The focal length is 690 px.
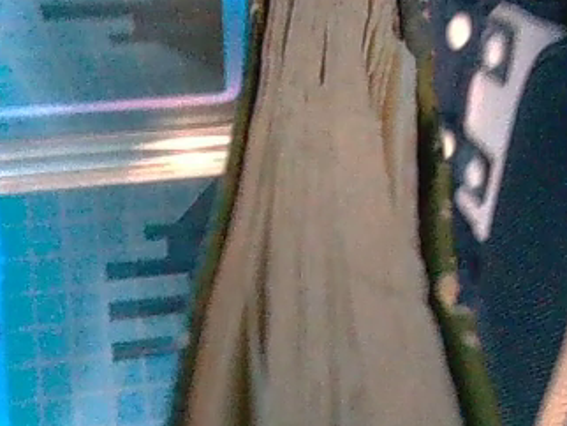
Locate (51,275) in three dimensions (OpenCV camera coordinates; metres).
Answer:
(-0.241, 0.066, 0.731)

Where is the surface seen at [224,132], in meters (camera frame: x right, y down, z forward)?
(-0.062, -0.084, 0.755)

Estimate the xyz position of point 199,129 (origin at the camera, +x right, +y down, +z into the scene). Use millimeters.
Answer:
(-87, -86, 747)

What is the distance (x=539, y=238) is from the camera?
24.7 cm

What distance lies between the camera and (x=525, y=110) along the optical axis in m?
0.262

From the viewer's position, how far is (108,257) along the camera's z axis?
0.740 meters

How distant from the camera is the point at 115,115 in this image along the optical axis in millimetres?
715

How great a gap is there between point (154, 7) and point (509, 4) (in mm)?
343

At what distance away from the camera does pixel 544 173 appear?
0.243 m

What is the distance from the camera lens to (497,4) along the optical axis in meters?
0.300

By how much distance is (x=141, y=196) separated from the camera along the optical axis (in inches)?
30.02

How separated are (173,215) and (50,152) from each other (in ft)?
0.468

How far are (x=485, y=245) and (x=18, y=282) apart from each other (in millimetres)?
563

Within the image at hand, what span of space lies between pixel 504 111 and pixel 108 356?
52.9cm

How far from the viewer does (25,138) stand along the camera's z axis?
741 mm

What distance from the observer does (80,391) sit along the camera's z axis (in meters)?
0.695
